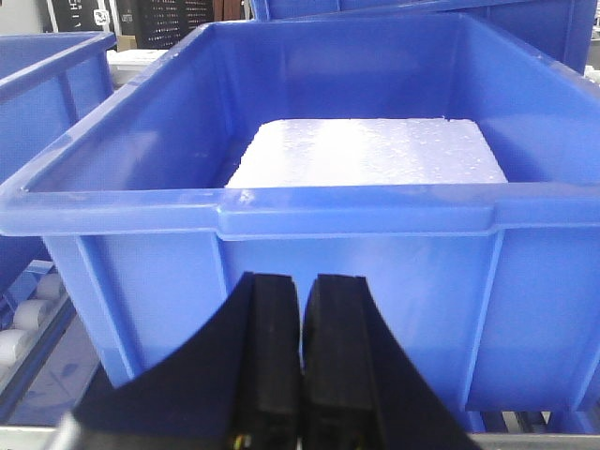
the point at (495,22) or the point at (135,310) in front - The point at (135,310).
the point at (509,54) depth from viewpoint - 43.5 cm.
distance from camera to the point at (165,154) - 41.8 cm.
estimated depth of the point at (42,210) - 21.4 cm.
